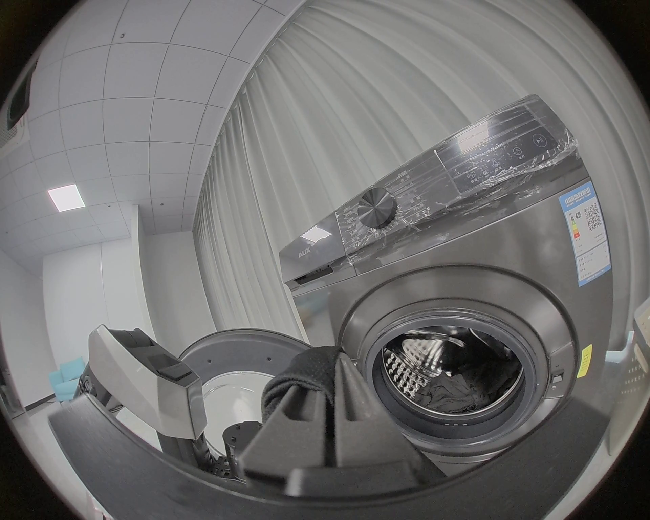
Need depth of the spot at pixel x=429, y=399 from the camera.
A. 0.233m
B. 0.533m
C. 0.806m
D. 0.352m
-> D. 0.352m
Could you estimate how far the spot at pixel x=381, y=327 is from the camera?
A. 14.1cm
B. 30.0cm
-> B. 30.0cm
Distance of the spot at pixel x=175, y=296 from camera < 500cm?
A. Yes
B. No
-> A. Yes
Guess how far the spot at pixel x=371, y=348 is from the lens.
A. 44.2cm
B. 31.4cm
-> B. 31.4cm
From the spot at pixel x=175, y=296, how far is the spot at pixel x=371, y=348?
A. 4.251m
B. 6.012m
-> A. 4.251m
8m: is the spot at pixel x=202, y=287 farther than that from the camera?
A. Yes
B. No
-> B. No
